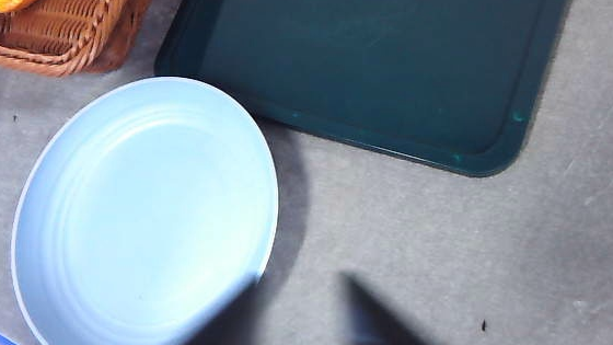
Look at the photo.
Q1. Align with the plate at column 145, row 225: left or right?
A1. Left

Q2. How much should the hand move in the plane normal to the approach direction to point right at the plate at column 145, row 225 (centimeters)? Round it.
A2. Left by 11 centimeters; down by 9 centimeters

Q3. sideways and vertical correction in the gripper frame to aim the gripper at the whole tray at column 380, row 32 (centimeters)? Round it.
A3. Right by 5 centimeters; up by 4 centimeters

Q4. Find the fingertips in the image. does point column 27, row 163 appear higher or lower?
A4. Higher

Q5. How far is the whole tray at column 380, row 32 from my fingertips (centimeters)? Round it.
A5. 24 centimeters

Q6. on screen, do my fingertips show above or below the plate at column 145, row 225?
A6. Below

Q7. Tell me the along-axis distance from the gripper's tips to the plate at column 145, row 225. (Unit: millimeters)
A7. 203 millimeters

